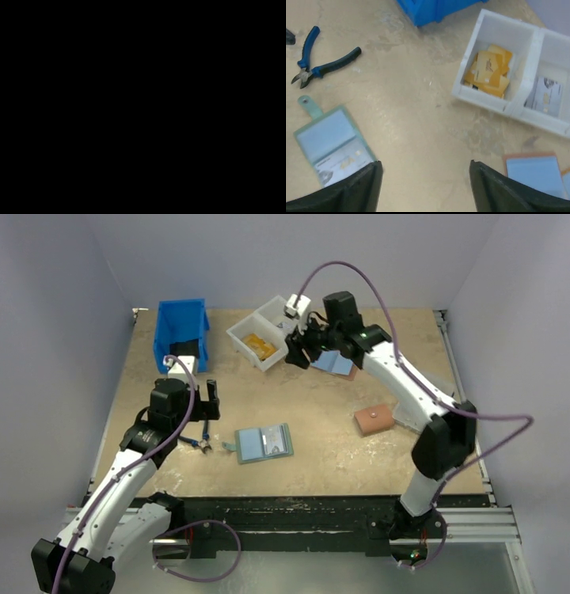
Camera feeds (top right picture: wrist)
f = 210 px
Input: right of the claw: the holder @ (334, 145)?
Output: no
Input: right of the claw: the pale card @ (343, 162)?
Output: no
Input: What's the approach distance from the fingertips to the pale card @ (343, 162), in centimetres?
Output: about 14.2 cm
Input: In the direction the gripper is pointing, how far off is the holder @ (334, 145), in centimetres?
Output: about 17.0 cm
